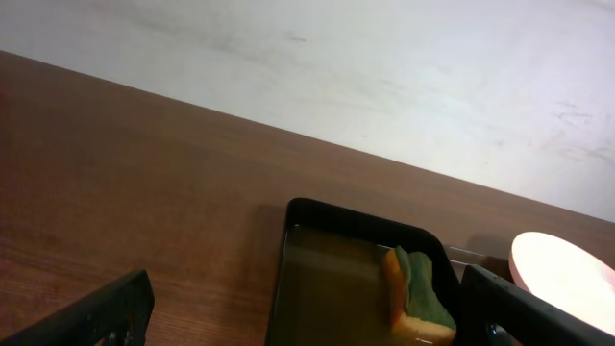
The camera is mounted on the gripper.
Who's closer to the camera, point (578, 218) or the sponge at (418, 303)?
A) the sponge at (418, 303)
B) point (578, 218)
A
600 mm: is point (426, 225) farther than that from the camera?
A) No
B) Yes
A
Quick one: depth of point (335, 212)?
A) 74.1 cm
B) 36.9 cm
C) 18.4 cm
B
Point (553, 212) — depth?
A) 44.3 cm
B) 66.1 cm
B
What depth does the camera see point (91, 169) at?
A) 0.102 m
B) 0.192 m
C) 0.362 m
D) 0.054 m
C
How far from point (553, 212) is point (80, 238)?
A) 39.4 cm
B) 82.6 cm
B
